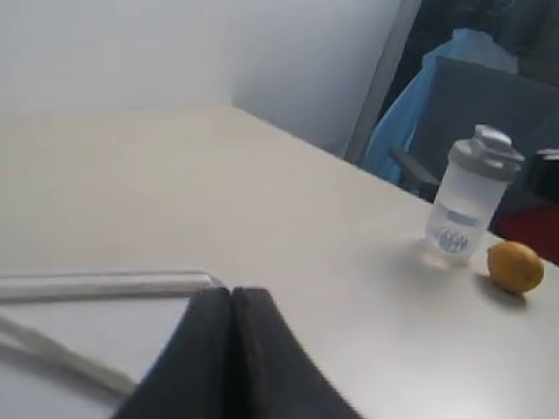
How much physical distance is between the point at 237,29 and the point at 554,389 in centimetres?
70.7

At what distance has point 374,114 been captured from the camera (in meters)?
1.596

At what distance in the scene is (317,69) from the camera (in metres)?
1.337

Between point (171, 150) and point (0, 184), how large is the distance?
10.61 inches

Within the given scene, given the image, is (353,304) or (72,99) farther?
(72,99)

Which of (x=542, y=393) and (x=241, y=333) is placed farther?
(x=542, y=393)

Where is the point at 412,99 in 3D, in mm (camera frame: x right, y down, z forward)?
(330, -276, 1683)

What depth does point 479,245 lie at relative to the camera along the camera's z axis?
0.893 m

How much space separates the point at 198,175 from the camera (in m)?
0.827

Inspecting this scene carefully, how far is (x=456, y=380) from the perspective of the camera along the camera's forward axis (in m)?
0.587

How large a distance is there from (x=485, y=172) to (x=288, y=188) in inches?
9.56

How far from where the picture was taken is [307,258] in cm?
70.8

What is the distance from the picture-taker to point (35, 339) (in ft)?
1.463

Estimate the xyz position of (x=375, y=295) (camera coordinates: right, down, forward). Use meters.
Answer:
(0.094, 0.084, 0.682)

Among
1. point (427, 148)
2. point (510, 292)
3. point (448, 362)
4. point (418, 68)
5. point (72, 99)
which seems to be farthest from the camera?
point (418, 68)

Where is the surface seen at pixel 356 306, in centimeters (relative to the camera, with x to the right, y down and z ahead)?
(7.2, 9.1, 65.0)

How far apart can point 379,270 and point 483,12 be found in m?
2.095

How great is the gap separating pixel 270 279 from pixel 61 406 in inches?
10.50

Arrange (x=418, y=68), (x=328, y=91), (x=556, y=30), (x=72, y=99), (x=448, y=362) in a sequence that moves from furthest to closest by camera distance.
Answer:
(x=556, y=30) > (x=418, y=68) > (x=328, y=91) > (x=72, y=99) > (x=448, y=362)

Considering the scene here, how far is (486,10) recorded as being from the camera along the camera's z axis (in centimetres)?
254.5

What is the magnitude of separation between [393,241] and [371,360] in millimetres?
271

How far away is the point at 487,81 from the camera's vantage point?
1.683 meters

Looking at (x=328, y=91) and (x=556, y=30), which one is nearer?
(x=328, y=91)
